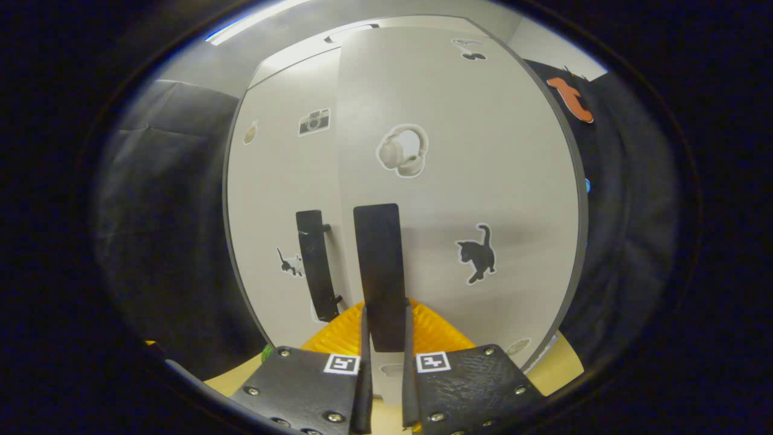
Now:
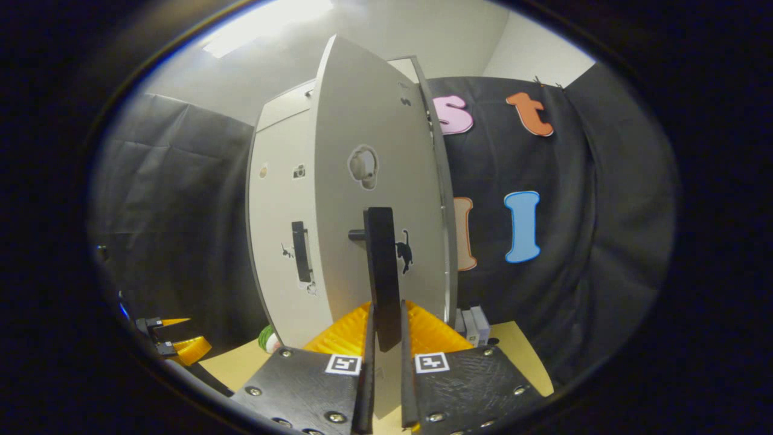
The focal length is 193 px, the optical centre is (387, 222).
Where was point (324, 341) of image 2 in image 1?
on the gripper
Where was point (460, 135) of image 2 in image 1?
hidden
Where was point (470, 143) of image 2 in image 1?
hidden
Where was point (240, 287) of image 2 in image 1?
[235, 294]
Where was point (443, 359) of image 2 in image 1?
on the gripper
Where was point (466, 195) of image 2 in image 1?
hidden
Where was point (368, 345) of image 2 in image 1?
on the gripper
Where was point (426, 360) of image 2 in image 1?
on the gripper
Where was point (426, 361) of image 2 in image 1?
on the gripper
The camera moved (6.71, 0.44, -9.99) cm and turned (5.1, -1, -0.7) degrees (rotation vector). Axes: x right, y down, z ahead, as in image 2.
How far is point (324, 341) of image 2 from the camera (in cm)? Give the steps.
In image 1: it moves with the camera, so can't triangulate
Estimated depth ≈ 8.1 cm
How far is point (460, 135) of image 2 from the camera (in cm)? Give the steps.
In image 1: hidden, so can't triangulate
Estimated depth ≈ 34.3 cm
